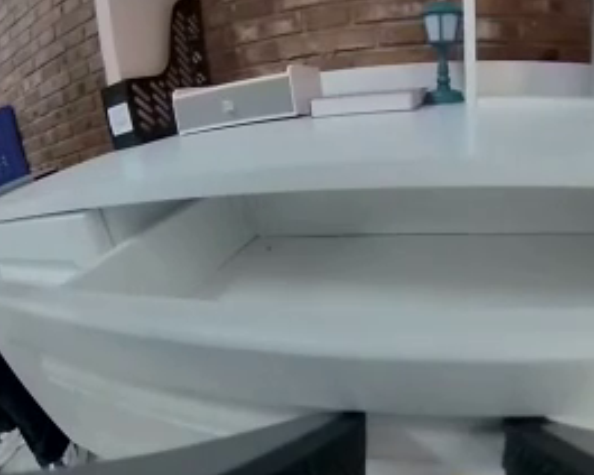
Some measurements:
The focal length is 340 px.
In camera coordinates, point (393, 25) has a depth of 27.7 in.
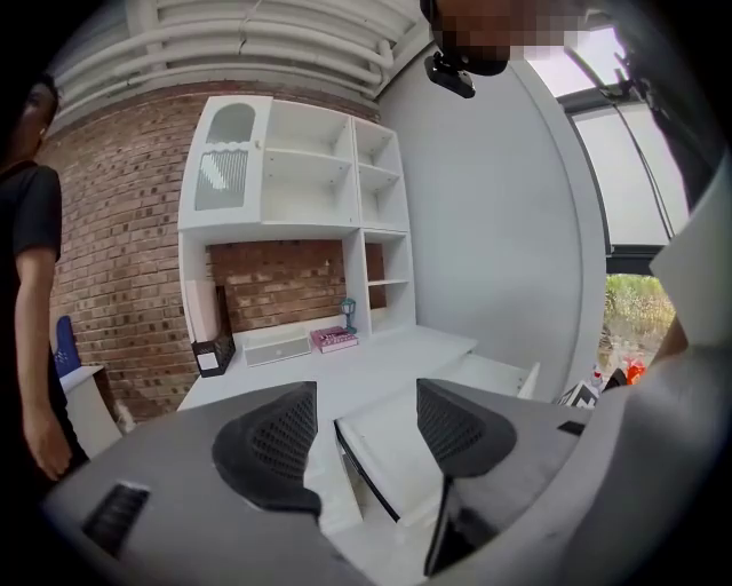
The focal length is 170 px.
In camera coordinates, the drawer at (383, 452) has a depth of 12.3 in.
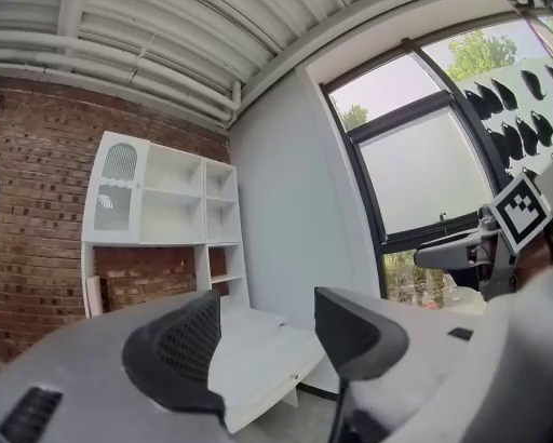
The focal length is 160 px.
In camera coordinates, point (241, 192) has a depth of 61.9 in.
